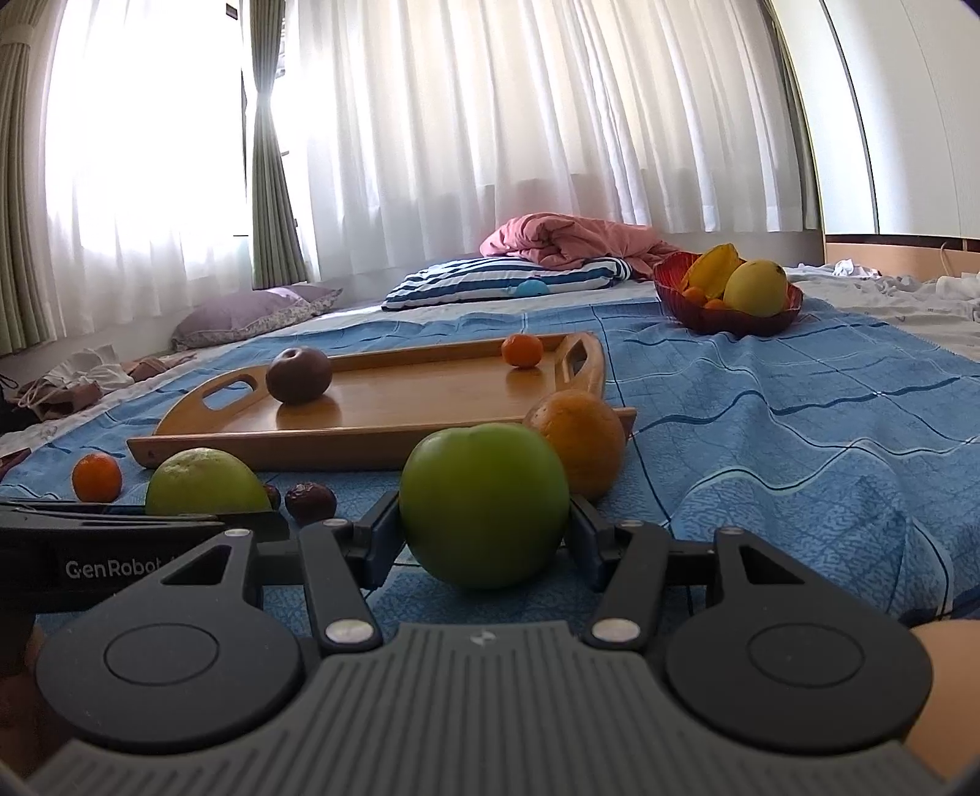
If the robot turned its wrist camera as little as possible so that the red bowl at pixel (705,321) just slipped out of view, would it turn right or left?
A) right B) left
B)
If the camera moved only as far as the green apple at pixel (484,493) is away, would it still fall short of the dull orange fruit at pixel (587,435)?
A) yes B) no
A)
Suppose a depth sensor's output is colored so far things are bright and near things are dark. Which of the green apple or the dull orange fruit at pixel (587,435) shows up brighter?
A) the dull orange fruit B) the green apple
A)
